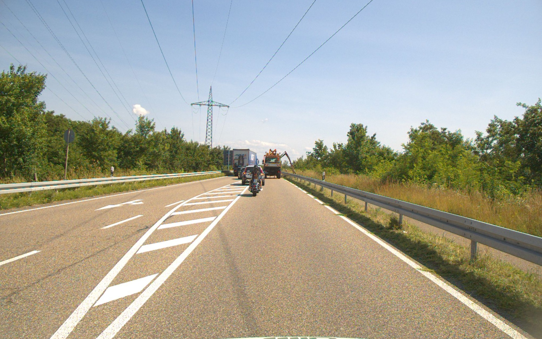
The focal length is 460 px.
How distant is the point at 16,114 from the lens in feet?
75.4

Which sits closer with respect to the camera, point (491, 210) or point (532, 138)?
point (491, 210)

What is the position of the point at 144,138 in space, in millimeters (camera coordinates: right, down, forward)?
(-12634, -2912, 45940)

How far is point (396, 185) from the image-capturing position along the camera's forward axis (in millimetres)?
24298

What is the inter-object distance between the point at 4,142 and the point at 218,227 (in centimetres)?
1779

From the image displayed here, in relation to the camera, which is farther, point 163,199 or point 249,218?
point 163,199

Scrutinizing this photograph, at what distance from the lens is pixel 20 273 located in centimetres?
645

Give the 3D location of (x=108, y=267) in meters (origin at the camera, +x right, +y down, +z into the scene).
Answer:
(-2.44, 1.40, 6.95)

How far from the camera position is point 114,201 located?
18.5m

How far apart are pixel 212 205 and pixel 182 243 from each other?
29.3 ft

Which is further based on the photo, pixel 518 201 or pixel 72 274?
pixel 518 201

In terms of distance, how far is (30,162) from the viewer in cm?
2305

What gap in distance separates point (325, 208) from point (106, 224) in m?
8.31

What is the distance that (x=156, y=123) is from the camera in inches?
1858

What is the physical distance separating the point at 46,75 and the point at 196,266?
65.8 ft

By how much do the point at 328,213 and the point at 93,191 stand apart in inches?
480

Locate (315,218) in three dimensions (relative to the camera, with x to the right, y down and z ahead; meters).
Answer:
(1.34, 1.38, 13.75)

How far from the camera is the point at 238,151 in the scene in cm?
7079

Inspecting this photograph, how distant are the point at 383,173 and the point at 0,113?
883 inches

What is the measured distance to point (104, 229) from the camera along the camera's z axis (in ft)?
36.0

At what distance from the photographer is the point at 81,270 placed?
6.82 m

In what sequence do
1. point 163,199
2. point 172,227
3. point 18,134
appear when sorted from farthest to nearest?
1. point 18,134
2. point 163,199
3. point 172,227

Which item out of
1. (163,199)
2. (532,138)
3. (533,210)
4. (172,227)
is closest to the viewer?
(172,227)
